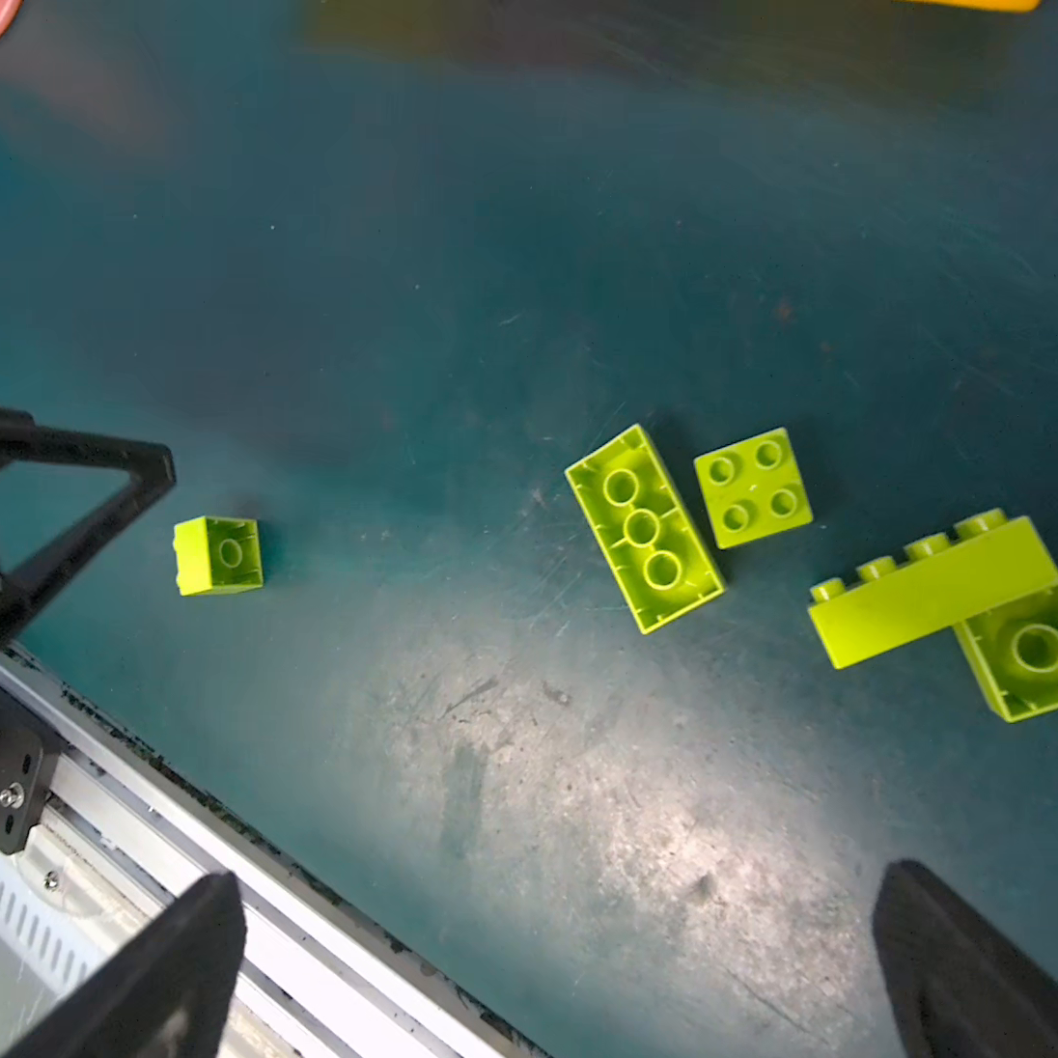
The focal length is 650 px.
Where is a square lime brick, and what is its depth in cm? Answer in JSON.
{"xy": [751, 485], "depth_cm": 22.6}
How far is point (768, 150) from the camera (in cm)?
24.7
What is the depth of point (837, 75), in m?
0.24
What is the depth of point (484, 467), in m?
0.28
